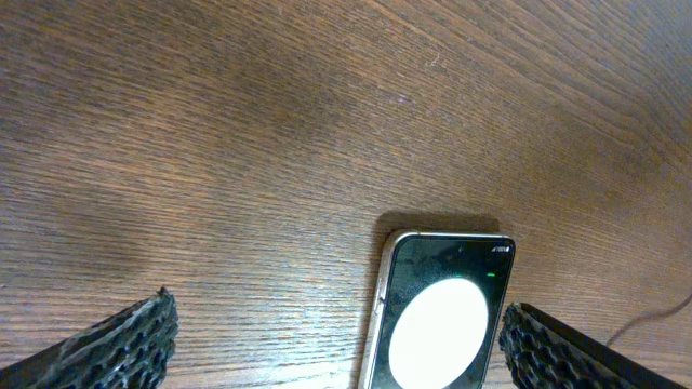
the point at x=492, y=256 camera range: 16 cm
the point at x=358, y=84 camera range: 13 cm
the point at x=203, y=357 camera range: 12 cm
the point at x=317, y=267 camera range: 14 cm
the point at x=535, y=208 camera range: 19 cm
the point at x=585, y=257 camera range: 22 cm
